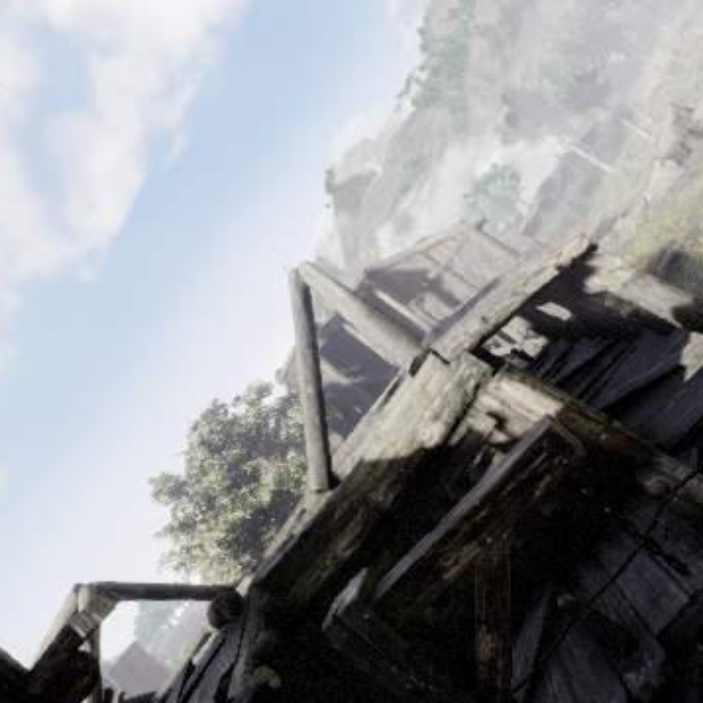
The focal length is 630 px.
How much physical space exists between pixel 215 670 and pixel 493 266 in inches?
1061

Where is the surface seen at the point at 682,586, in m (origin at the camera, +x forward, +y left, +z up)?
(6.79, -3.18, -2.31)

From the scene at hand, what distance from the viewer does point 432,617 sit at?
30.7 ft

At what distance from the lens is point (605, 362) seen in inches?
534

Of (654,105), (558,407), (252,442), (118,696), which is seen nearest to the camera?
(558,407)

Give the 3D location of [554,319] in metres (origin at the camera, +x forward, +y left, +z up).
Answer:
(17.42, -5.14, 0.86)

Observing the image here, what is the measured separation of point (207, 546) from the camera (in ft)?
79.2

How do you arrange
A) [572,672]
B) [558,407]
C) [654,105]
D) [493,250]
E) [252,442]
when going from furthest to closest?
[654,105] > [493,250] > [252,442] > [558,407] > [572,672]

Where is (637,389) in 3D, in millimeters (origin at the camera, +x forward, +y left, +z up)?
(10916, -4466, -604)

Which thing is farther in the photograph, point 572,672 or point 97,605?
point 572,672

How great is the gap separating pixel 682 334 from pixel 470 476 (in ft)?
23.1

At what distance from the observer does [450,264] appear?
32.9 meters

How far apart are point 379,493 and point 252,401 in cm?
1878

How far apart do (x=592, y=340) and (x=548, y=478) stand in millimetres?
14143

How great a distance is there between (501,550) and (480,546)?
0.09 meters

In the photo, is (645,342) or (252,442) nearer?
(645,342)

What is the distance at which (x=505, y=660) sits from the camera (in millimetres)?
3102

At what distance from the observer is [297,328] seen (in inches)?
515

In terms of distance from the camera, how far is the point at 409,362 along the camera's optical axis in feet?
30.1

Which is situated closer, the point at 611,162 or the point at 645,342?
the point at 645,342

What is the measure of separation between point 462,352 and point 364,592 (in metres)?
6.17

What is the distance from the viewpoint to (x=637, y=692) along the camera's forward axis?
6280 mm

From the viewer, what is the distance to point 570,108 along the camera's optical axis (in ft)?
251
